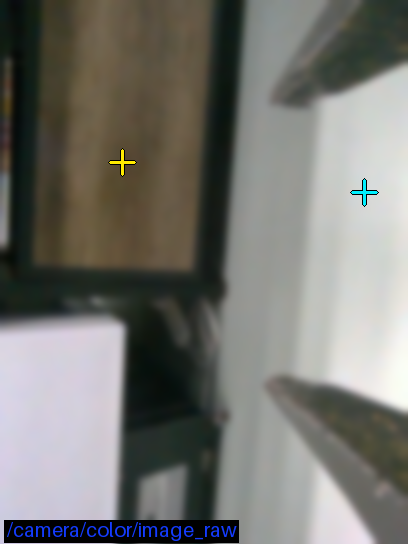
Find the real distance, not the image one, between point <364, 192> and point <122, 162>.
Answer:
Around 529 mm.
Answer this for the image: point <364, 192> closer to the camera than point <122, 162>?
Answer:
Yes.
